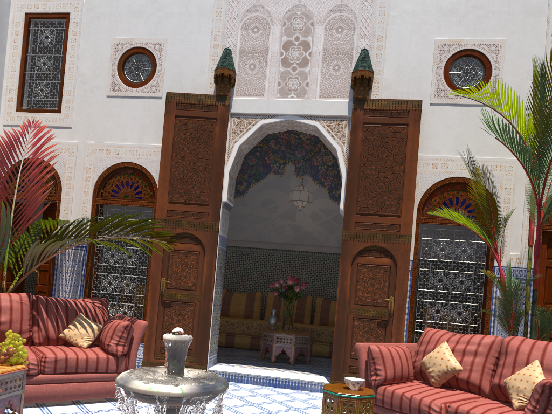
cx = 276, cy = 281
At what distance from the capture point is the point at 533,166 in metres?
2.86

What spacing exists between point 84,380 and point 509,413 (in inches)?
99.9

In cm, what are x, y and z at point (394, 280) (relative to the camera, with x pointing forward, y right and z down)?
(394, 99, -1)

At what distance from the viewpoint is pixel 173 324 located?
164 inches

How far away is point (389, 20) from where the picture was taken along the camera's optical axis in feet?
13.3

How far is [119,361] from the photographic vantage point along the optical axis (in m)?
3.23

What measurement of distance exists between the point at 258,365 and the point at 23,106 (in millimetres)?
3397

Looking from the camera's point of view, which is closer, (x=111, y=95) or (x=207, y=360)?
(x=207, y=360)

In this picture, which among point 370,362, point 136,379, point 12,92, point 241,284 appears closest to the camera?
point 136,379

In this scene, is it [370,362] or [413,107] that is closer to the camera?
[370,362]

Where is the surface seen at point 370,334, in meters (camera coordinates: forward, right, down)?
(3.95, 0.79, 0.44)

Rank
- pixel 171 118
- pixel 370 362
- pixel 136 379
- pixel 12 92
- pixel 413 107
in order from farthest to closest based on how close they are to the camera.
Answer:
1. pixel 12 92
2. pixel 171 118
3. pixel 413 107
4. pixel 370 362
5. pixel 136 379

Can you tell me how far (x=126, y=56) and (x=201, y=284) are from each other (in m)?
2.27

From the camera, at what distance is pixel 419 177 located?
3.98 metres

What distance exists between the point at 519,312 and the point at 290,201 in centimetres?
299

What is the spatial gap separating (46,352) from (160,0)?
133 inches

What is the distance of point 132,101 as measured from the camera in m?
4.39

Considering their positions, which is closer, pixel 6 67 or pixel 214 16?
pixel 214 16

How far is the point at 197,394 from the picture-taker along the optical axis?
1570 millimetres

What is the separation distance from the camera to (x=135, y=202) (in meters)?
4.35

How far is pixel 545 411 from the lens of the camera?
2121 millimetres

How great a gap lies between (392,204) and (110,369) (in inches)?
100

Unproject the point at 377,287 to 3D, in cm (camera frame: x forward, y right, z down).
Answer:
(396, 85, 5)
